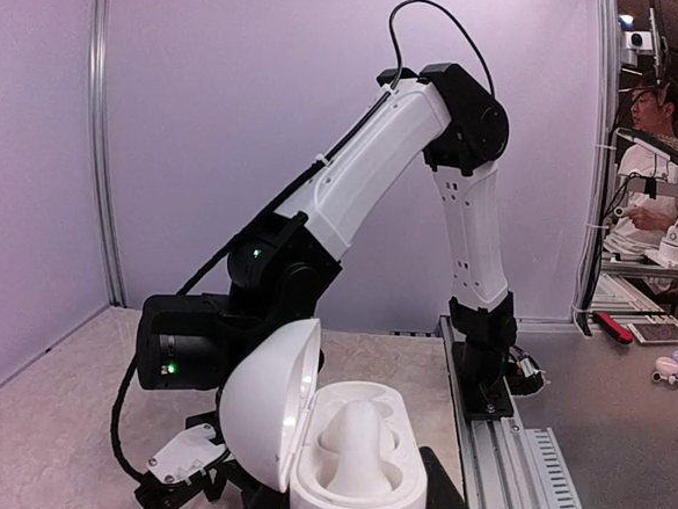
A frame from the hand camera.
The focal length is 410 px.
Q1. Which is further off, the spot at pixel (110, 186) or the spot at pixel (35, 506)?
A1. the spot at pixel (110, 186)

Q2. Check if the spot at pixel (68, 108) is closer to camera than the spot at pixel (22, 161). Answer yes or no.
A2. no

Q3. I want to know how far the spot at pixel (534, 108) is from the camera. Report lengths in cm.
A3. 64.7 centimetres

